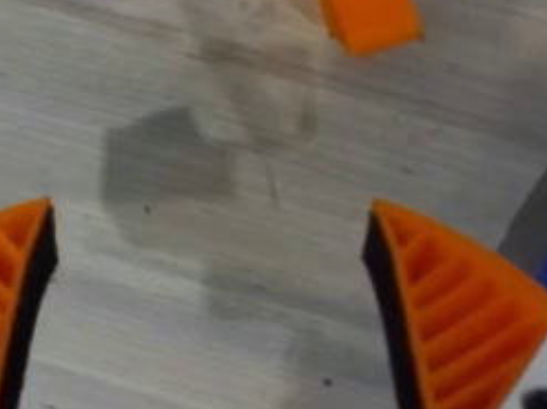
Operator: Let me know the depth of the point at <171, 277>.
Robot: Approximately 12.9 in.
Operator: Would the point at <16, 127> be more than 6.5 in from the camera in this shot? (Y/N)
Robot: Y.
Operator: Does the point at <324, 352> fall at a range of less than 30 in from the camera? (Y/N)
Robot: Y.
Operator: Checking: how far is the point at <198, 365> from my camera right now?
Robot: Approximately 13.4 in.
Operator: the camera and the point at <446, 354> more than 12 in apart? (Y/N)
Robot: N.
